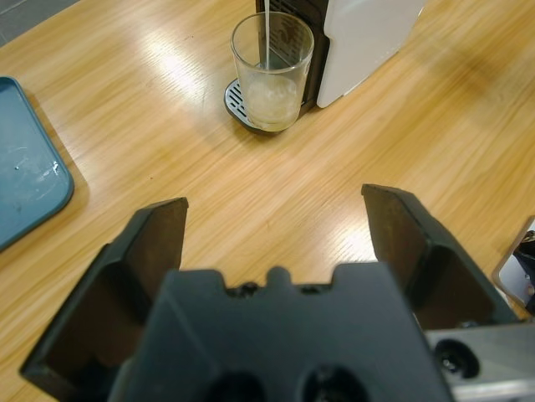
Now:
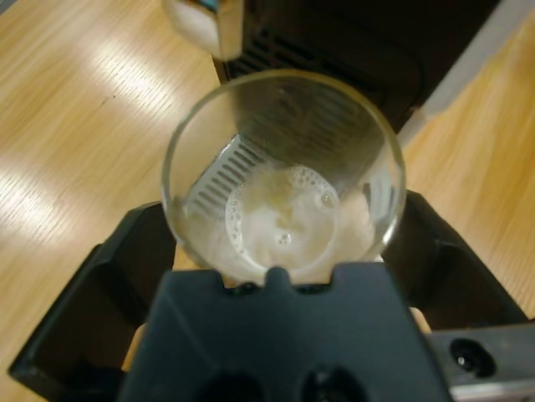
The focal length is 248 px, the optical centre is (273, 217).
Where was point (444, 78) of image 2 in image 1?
[325, 17]
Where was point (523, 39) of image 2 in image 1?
[446, 52]
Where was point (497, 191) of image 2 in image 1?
[397, 126]
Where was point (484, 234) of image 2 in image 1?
[382, 145]
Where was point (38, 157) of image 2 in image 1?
[140, 59]
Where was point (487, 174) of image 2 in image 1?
[394, 117]
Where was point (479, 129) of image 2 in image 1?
[397, 94]
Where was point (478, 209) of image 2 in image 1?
[383, 132]
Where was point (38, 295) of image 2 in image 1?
[128, 126]
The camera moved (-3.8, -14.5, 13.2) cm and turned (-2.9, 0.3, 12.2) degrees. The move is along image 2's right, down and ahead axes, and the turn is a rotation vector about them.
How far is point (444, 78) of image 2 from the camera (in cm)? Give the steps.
In image 1: (325, 17)
Lens distortion: small
With the camera's turn undone = (325, 17) rotated by (2.9, -0.3, -12.2) degrees = (279, -11)
Shift in x = 279 - 444 = -165 px
Pixels from centre = 279 - 273 = 6 px
Depth = (focal length * move right - pixels from centre * move ahead) / shift = (248 * (-3.8) - 6 * 13.2) / (-165) = (-942.4 - 79.2) / (-165) = -1021.6 / (-165) = 6.2 cm
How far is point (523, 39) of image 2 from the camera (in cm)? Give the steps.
In image 1: (446, 52)
Lens distortion: too large to triangulate
Depth by eye: about 21.6 cm
